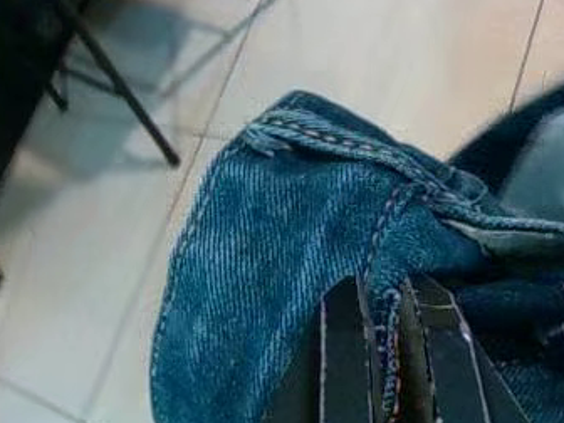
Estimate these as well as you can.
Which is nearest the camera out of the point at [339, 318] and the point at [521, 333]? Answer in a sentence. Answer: From the camera's viewpoint, the closer of the point at [339, 318] and the point at [521, 333] is the point at [339, 318].
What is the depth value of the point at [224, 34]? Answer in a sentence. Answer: The point at [224, 34] is at a depth of 1274 mm.
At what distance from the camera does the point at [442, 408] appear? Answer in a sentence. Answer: Relative to the camera, the point at [442, 408] sits at a depth of 76 mm.
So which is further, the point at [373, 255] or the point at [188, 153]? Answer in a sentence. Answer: Comparing the point at [188, 153] and the point at [373, 255], the more distant object is the point at [188, 153].
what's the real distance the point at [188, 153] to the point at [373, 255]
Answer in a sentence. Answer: The distance separating the point at [188, 153] and the point at [373, 255] is roughly 1111 mm.
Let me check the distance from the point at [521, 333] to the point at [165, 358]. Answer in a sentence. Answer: The straight-line distance between the point at [521, 333] and the point at [165, 358] is 63 mm.
